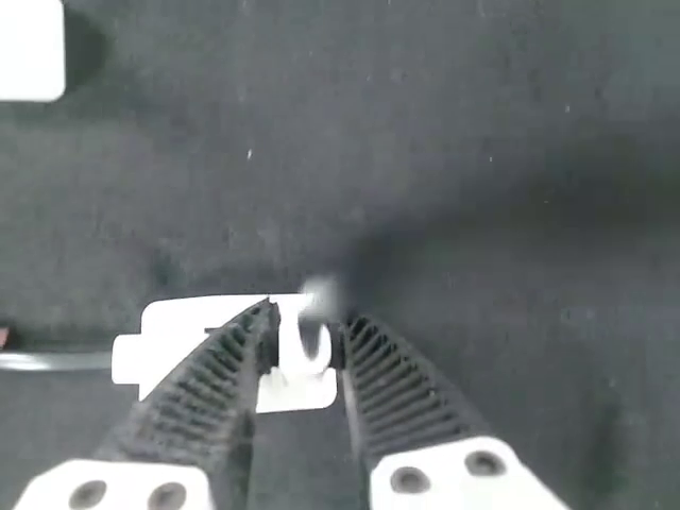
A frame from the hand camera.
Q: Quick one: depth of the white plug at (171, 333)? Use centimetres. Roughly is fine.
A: 13 centimetres
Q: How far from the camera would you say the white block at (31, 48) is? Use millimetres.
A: 127 millimetres
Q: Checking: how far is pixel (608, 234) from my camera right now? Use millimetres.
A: 154 millimetres
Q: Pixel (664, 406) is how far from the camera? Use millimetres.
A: 158 millimetres
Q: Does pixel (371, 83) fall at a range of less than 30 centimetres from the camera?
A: Yes
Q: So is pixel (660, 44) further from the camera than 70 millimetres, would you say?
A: Yes
